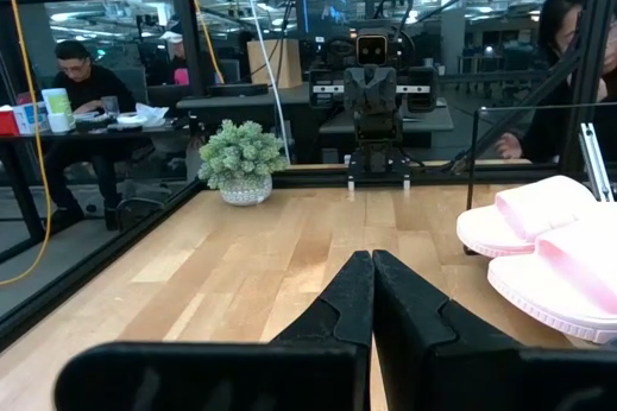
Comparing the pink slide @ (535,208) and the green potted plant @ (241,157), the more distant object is the green potted plant.
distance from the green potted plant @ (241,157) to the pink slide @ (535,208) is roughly 44.0 cm
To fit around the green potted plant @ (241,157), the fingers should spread 12.9 cm.
